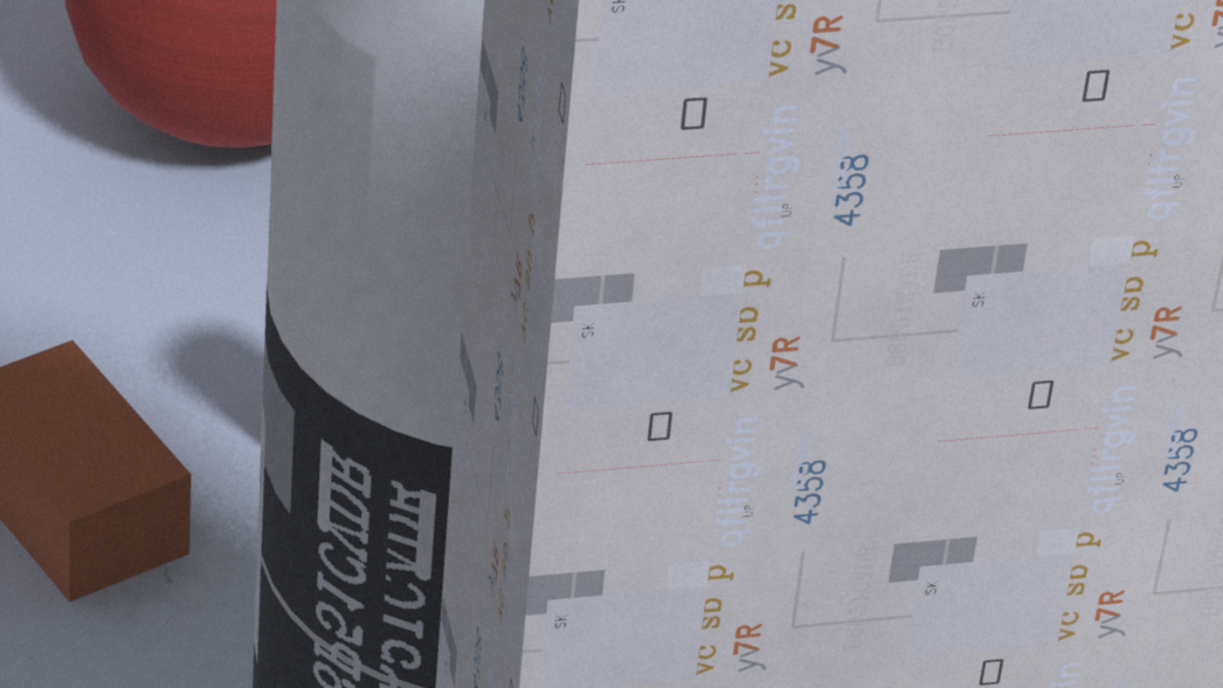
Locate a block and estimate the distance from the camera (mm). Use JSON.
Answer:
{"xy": [86, 475], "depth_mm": 992}

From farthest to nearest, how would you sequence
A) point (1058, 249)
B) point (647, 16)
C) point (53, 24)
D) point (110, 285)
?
point (53, 24)
point (110, 285)
point (1058, 249)
point (647, 16)

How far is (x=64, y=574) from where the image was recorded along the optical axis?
3.258ft

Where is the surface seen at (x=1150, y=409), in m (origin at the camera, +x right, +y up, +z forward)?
(0.079, -0.010, 0.692)

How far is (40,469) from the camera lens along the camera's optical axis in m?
0.992

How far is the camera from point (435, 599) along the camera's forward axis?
2.738 ft

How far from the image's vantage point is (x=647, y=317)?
0.660 metres

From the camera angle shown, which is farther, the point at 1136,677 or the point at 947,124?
the point at 1136,677

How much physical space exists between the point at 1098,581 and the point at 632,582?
0.074 metres

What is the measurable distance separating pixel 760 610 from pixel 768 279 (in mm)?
65

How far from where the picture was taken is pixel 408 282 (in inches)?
31.12

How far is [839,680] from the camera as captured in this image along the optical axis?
2.353 feet

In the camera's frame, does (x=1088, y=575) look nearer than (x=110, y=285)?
Yes

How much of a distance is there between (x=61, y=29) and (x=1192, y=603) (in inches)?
19.42

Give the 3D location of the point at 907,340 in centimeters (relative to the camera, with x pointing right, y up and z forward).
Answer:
(4.2, 0.1, 67.3)

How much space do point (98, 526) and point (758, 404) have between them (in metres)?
0.338

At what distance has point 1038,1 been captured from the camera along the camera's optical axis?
63.7cm

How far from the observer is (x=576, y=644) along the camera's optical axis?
70.0 cm
